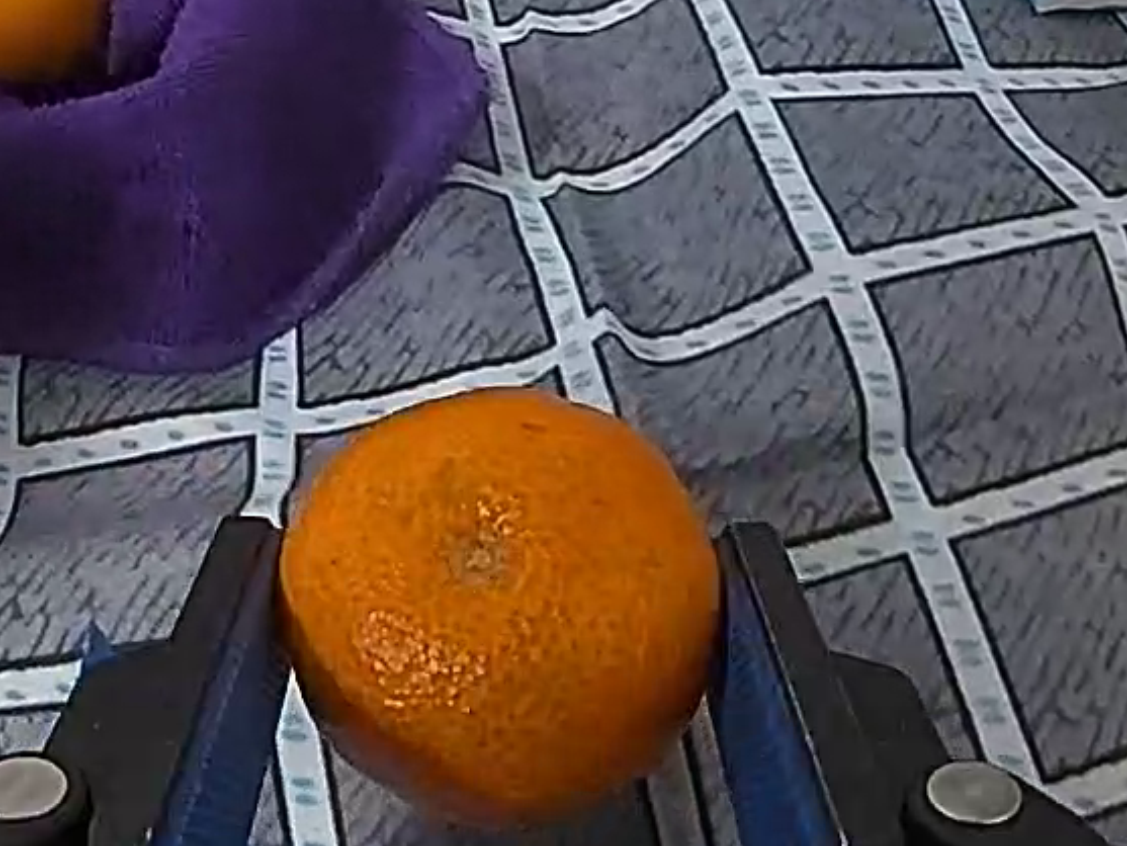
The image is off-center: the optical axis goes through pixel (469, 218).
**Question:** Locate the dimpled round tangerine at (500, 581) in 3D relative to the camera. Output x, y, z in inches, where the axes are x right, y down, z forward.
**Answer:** (0.0, 1.1, 3.9)

